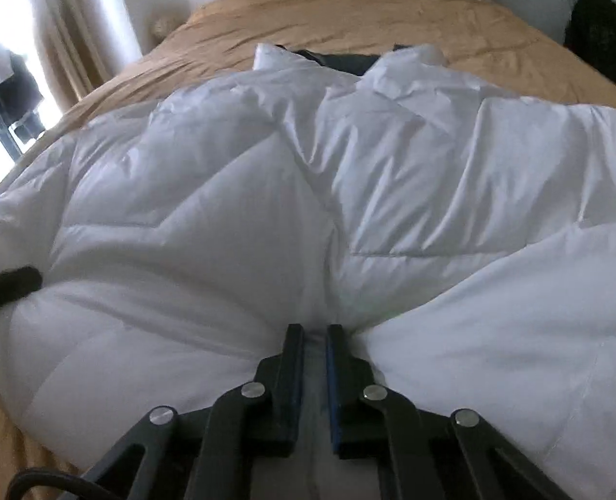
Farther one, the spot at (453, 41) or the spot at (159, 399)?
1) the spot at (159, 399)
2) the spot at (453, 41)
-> 2
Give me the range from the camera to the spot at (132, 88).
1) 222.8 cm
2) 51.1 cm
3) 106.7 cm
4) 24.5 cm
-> 2
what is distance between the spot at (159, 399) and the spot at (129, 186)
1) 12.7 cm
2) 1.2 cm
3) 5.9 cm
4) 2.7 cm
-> 1
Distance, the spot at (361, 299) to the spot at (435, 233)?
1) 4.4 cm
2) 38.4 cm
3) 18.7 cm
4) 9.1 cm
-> 1
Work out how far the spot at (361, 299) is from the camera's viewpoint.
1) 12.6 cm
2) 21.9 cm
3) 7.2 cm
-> 1
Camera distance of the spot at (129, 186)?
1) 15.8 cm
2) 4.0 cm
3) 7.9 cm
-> 1
